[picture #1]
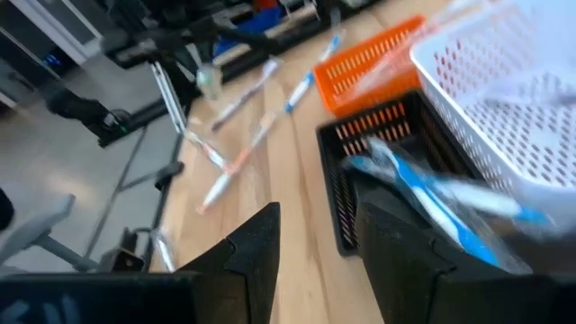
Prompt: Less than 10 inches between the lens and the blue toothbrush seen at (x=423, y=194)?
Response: yes

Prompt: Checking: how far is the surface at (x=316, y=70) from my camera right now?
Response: about 15.5 inches

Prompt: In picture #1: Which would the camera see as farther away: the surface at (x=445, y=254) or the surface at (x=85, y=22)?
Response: the surface at (x=85, y=22)

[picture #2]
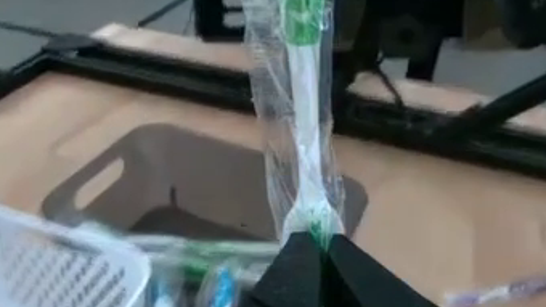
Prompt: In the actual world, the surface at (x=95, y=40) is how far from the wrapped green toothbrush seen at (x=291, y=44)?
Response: about 25.9 inches

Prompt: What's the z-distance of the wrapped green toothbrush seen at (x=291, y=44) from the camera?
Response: about 4.1 inches

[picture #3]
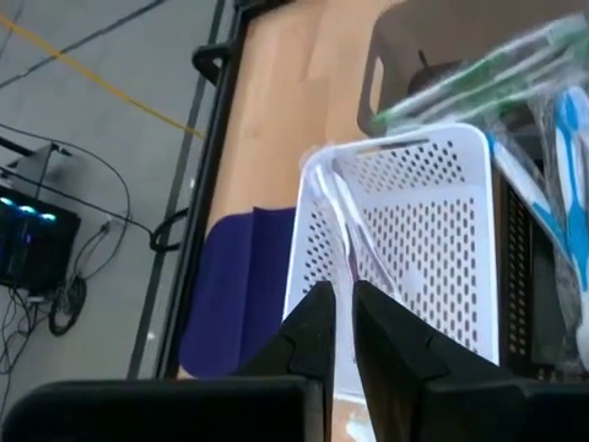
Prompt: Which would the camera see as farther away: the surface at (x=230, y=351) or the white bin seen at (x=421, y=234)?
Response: the surface at (x=230, y=351)

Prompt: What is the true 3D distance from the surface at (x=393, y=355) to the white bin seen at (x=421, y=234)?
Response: about 11.8 inches

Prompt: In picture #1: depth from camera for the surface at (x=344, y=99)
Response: about 15.5 inches

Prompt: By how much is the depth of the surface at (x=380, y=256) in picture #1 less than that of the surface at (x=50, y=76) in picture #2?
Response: 22.6 inches

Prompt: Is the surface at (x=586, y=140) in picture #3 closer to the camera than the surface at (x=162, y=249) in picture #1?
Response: yes

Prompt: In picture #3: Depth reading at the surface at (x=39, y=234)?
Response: about 86.4 inches

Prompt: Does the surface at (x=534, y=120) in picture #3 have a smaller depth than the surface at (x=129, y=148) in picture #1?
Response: yes

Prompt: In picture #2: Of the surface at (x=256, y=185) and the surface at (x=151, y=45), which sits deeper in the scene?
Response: the surface at (x=151, y=45)

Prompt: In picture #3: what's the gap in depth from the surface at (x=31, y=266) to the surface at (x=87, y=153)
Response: about 17.7 inches

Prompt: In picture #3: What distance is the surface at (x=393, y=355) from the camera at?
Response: about 2.7 inches

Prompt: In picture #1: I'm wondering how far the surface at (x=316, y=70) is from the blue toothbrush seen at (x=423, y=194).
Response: about 9.6 inches

